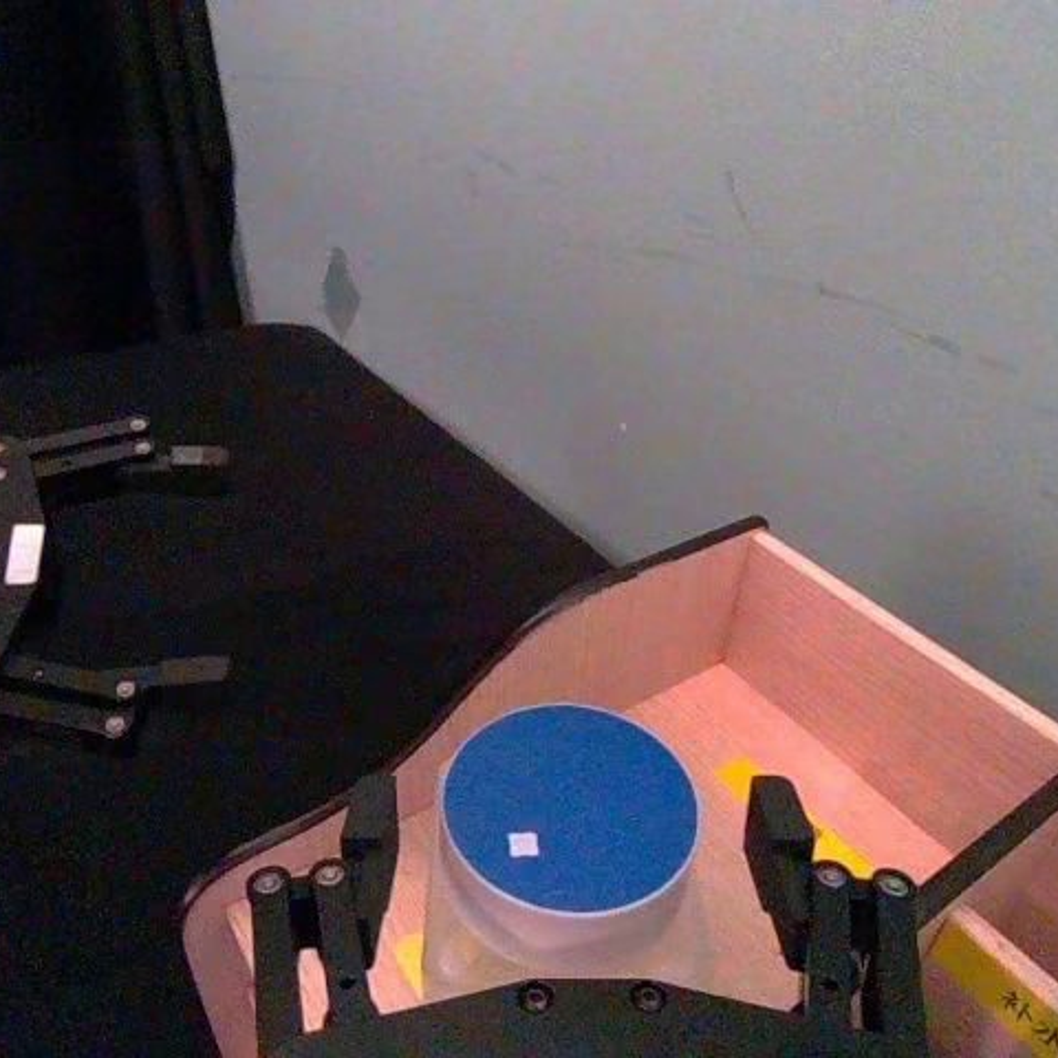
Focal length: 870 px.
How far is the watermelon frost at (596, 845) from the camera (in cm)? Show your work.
Physical size ≈ 4.8 cm
Endpoints: (440, 853), (698, 840)
Size in the image = √((698 - 440)² + (853 - 840)²) = 258 px
Distance = focal length · physical size / size in the image = 870 · 4.8 / 258 = 16.2 cm
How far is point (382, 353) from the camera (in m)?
0.669
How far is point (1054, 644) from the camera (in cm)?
29.6
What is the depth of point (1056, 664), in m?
0.298
